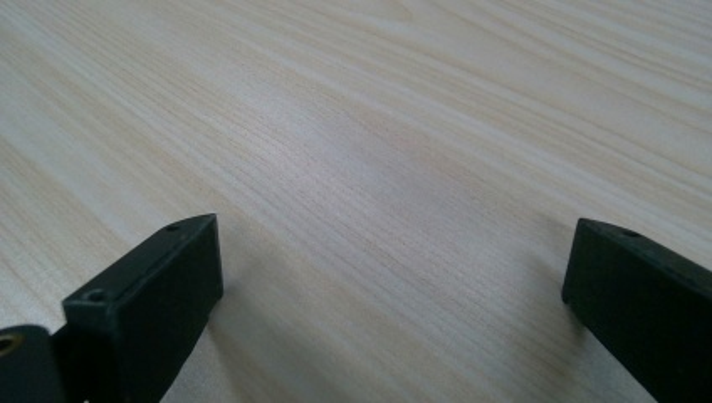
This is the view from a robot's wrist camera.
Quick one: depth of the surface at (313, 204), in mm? 111mm, roughly.
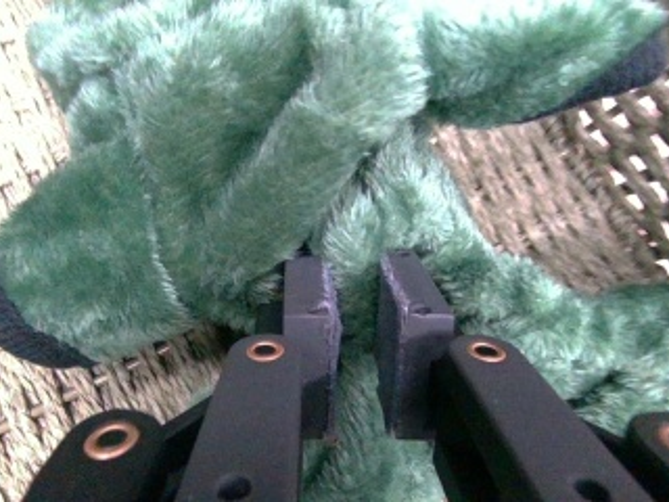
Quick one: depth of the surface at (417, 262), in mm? 91mm, roughly.
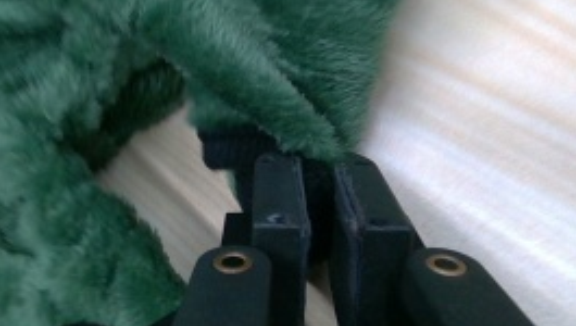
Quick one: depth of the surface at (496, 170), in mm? 124mm, roughly.
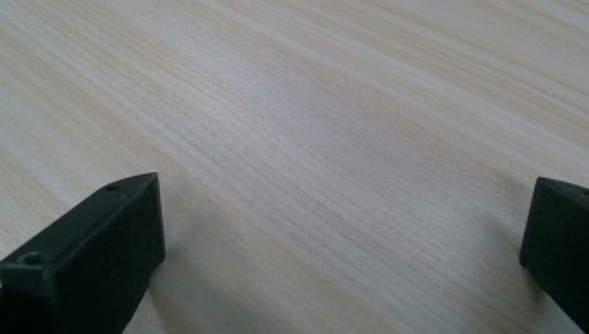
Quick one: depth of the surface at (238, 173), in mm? 110mm, roughly.
